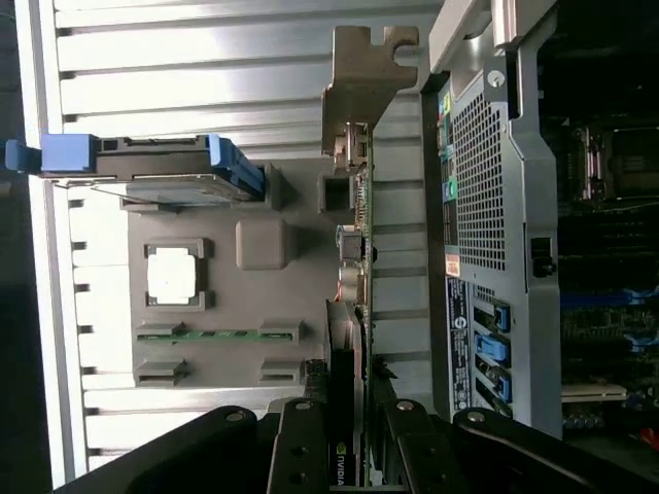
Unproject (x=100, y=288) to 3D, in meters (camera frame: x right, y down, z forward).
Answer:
(-0.218, 0.035, 0.384)

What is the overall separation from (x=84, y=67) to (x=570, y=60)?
0.441 m

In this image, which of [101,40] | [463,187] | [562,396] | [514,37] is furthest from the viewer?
[101,40]

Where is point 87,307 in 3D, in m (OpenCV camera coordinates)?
(-0.232, 0.053, 0.386)

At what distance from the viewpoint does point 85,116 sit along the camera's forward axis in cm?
38.3

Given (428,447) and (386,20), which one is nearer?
(428,447)

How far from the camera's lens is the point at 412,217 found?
375mm

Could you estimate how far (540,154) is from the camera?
20.5 centimetres

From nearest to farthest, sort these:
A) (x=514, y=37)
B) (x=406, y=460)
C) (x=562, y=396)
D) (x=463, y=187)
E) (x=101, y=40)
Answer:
(x=406, y=460)
(x=514, y=37)
(x=463, y=187)
(x=562, y=396)
(x=101, y=40)

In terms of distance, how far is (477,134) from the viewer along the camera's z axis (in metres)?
0.270

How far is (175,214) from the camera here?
0.371 meters

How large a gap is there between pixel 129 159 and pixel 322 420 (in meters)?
0.188

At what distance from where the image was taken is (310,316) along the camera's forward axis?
1.231 ft

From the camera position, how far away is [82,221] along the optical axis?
15.10 inches

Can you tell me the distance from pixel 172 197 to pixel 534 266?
9.59 inches

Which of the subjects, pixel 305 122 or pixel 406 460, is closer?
pixel 406 460

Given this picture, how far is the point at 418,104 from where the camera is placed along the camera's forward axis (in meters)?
0.371

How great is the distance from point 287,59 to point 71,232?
0.262 m

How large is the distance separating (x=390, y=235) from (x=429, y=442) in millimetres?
297

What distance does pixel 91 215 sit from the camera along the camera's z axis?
38.3cm

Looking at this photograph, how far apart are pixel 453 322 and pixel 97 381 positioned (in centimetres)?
34.2

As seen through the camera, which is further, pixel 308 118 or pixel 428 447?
pixel 308 118

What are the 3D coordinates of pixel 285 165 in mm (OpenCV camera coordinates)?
(-39, -79, 371)
